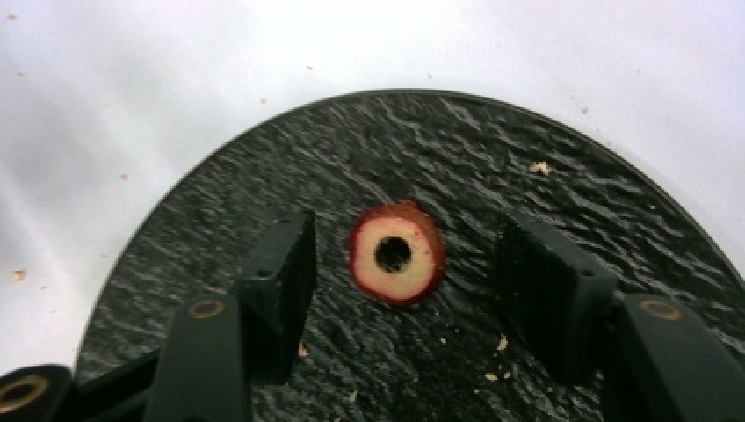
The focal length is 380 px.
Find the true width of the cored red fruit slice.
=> 2.9 centimetres
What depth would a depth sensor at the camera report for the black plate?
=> 13.3 centimetres
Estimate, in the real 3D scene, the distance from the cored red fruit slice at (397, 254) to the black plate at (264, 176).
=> 5.5 centimetres
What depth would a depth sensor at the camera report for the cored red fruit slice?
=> 11.3 centimetres
